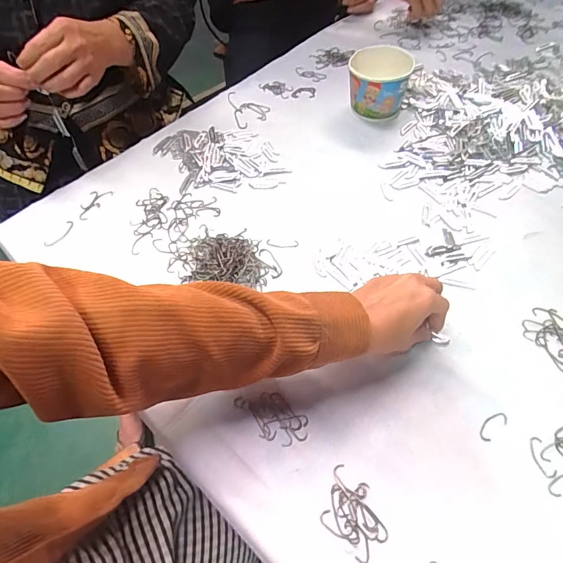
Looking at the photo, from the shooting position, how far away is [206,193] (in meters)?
0.572

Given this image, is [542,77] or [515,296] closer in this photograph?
[515,296]

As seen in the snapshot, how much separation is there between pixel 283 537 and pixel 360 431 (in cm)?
11.0

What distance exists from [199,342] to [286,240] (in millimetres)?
244

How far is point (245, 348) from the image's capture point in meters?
0.320

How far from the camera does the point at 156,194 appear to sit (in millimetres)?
571

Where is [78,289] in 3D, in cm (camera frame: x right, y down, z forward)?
(-14.4, 0.5, 29.2)

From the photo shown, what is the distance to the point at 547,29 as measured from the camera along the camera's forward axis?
79.2 centimetres

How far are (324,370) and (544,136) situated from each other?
0.480 metres

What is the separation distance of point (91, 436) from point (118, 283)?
1.071 metres

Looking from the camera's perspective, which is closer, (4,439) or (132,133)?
(132,133)

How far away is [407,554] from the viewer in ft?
1.063

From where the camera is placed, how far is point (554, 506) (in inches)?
13.38

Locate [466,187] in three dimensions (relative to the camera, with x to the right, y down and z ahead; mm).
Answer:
(248, -126, 553)

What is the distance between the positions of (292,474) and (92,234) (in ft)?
1.294

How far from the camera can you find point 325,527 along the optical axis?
0.337 meters

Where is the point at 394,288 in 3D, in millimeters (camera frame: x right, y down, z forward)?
(102, 6, 368)

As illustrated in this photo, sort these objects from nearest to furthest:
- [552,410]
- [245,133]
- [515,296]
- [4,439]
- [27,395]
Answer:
[27,395], [552,410], [515,296], [245,133], [4,439]

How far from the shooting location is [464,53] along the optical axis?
0.751 metres

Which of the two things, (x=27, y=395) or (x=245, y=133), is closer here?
(x=27, y=395)

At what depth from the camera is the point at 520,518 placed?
337 millimetres

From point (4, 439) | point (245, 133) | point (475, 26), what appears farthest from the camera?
point (4, 439)

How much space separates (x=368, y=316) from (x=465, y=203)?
11.15 inches
